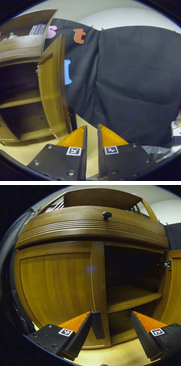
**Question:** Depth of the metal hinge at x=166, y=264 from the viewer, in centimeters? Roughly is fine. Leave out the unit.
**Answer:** 19

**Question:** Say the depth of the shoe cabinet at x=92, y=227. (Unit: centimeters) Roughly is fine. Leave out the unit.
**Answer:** 16

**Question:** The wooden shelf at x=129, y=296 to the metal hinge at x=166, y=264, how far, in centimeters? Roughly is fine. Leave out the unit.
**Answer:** 21

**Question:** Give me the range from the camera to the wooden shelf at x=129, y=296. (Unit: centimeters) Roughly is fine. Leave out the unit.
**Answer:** 28

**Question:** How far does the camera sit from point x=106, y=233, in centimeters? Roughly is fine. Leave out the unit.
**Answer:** 16

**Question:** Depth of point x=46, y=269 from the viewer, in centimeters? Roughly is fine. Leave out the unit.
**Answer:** 16

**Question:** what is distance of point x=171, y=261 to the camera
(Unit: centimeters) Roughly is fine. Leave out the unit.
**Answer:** 17

